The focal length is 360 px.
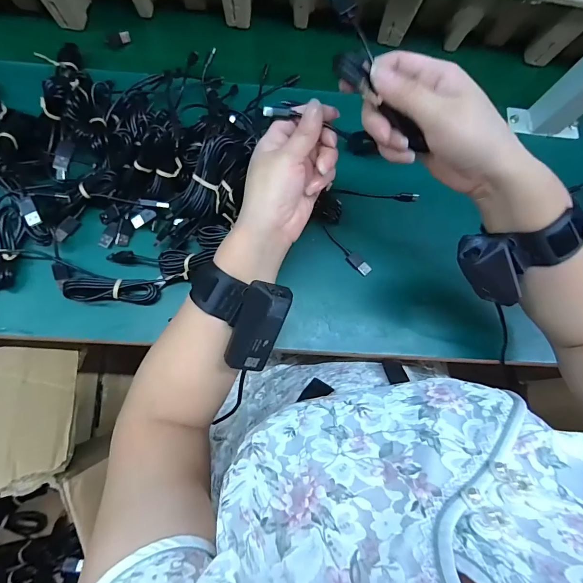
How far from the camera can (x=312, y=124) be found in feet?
0.91

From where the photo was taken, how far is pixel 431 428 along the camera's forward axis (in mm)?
235

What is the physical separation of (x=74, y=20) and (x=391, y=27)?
437mm

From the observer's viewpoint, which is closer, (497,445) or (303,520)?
(303,520)

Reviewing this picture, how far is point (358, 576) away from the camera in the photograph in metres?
0.17

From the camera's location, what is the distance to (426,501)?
195 millimetres

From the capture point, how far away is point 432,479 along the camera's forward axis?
20.7cm

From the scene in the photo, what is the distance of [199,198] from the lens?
0.36 m

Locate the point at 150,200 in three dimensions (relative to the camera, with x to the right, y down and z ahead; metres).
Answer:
(-0.154, -0.103, 0.381)

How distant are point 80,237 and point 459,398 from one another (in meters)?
0.41

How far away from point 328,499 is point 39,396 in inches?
14.28

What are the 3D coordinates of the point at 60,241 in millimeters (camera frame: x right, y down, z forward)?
(-263, -61, 403)

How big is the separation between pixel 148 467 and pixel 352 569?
159 millimetres

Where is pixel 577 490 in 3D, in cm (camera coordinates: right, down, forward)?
(15.5, 10.5, 20.2)

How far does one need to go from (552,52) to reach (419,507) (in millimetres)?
615

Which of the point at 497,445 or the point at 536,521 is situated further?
the point at 497,445

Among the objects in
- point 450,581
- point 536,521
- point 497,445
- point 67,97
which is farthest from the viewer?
point 67,97

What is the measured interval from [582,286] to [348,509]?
0.827ft

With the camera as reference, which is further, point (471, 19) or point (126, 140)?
point (471, 19)

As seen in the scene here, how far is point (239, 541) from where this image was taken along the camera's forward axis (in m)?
0.17

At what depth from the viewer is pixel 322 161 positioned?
27.4 cm

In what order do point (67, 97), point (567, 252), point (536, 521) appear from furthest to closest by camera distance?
1. point (67, 97)
2. point (567, 252)
3. point (536, 521)

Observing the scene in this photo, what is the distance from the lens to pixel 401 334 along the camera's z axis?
414 millimetres
